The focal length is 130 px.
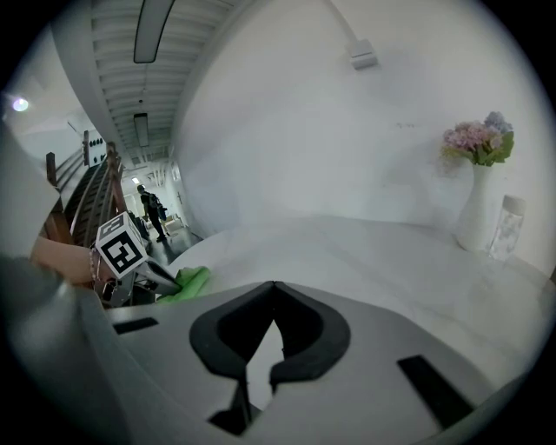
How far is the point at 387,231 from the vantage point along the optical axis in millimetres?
324

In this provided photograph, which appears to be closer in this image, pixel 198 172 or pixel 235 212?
pixel 235 212

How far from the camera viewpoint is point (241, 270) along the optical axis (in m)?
0.308

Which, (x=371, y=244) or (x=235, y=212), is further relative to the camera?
(x=235, y=212)

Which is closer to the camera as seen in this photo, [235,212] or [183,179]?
[235,212]

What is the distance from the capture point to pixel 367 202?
407 millimetres

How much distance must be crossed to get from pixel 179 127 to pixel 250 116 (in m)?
2.038

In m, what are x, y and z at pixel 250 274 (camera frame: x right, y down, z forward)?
(-0.057, 0.130, 0.292)

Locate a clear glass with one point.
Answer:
(504, 228)

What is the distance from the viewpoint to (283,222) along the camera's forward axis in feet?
1.857

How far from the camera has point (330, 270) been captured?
25.2 cm

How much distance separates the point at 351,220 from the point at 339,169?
0.195 metres

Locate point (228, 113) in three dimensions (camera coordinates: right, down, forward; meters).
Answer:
(-0.329, -0.737, 0.745)

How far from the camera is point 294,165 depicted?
0.562m

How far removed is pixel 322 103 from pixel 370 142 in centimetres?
22.7

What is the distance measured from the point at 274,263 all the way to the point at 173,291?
0.795 feet

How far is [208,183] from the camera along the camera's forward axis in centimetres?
132.2

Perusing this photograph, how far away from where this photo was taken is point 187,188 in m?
2.133
